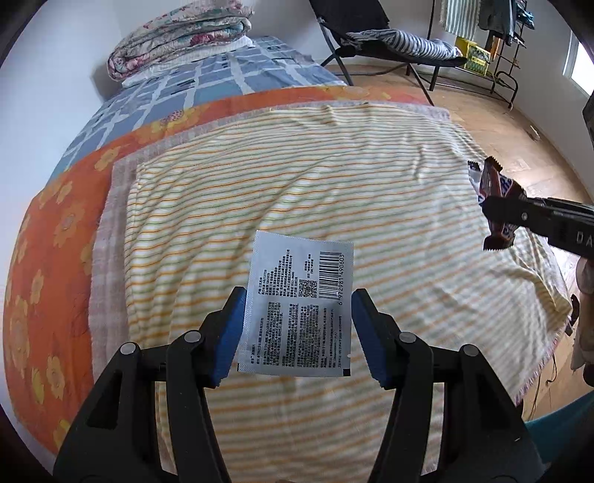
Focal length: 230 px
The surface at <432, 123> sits 34 centimetres from the camera.
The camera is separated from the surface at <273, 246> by 13 centimetres.
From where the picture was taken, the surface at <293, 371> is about 10 centimetres away.
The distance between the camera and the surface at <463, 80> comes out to 150 centimetres.
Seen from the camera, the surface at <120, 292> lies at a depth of 18 centimetres.
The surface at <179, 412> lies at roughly 4 centimetres from the camera.
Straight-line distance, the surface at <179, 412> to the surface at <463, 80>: 283 centimetres.
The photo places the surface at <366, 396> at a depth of 14 centimetres.
